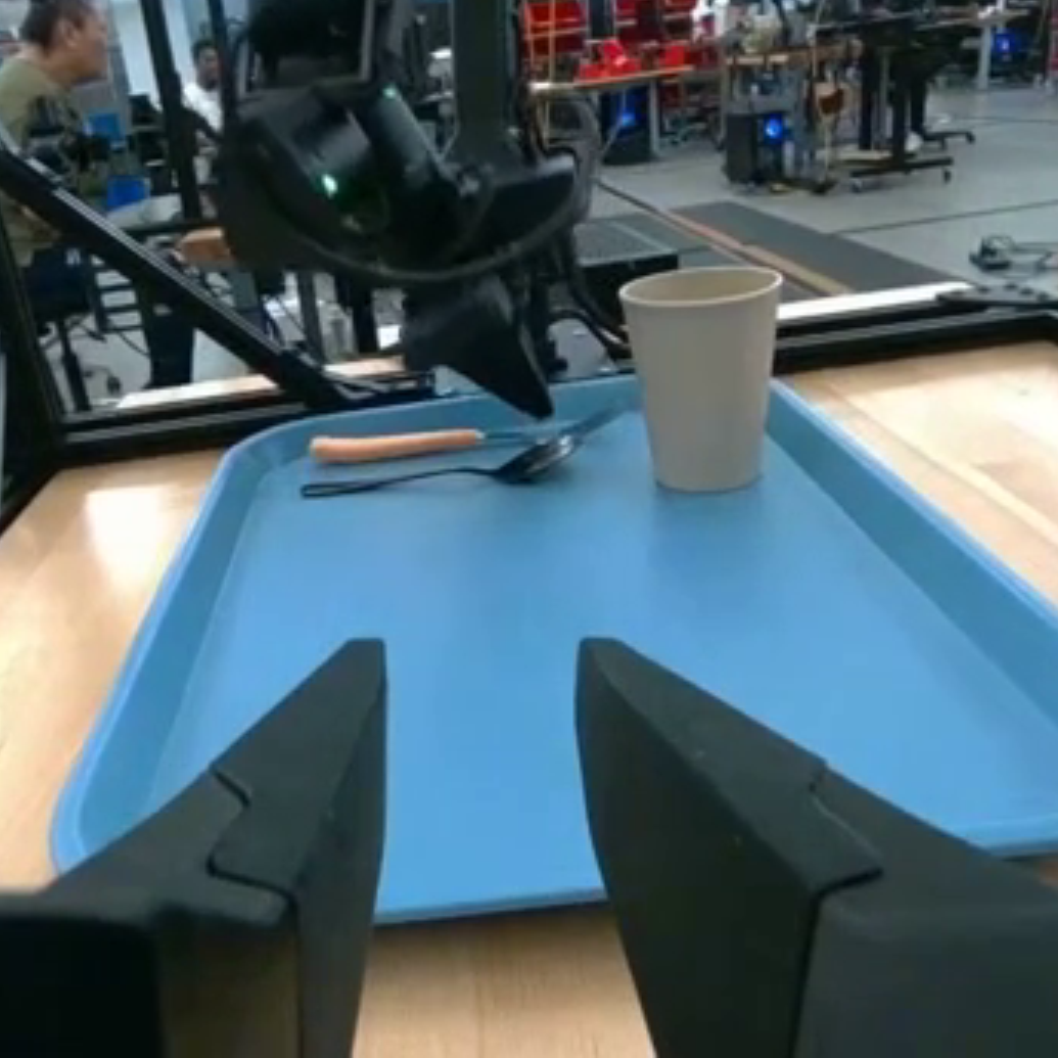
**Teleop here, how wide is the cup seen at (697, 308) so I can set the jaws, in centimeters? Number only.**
6.3

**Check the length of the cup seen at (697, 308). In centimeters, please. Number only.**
11.5

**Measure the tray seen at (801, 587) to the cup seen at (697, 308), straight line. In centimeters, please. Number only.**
14.3

